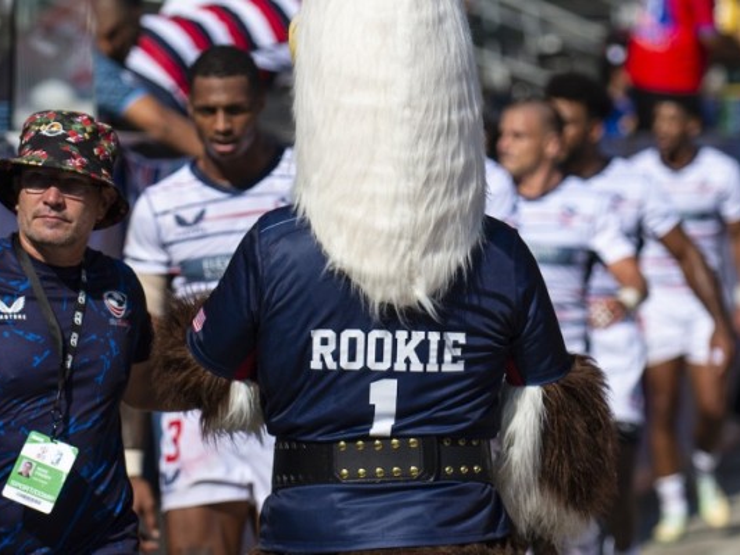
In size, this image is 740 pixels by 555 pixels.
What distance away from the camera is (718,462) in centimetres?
2707

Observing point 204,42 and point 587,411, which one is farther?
point 204,42

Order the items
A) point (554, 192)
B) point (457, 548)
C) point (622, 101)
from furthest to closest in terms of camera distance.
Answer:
point (622, 101) > point (554, 192) > point (457, 548)

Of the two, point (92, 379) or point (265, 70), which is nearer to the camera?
point (92, 379)

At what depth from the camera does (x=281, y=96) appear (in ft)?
89.5

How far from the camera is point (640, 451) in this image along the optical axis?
2450 cm

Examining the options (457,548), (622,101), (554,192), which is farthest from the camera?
(622,101)

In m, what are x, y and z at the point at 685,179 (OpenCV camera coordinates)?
(1.91, -0.59, 23.78)

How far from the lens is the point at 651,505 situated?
24.9 metres

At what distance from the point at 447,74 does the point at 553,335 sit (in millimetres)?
767

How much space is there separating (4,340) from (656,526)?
541 inches

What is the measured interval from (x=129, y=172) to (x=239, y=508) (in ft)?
9.55

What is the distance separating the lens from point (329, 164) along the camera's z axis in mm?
9094

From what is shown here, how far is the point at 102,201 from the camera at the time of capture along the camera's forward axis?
34.2 ft

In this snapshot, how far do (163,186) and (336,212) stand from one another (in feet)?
15.9

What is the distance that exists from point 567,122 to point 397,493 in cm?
1019

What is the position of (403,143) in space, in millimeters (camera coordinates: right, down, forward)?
(76, -305, 8961)

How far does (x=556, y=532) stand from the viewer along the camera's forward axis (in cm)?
982

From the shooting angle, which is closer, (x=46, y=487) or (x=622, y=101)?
(x=46, y=487)

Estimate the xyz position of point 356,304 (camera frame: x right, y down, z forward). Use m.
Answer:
(-0.03, 0.06, 9.04)

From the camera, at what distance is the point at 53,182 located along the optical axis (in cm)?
1012

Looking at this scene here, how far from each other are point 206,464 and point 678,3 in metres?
16.1

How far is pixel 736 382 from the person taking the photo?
27.7 meters
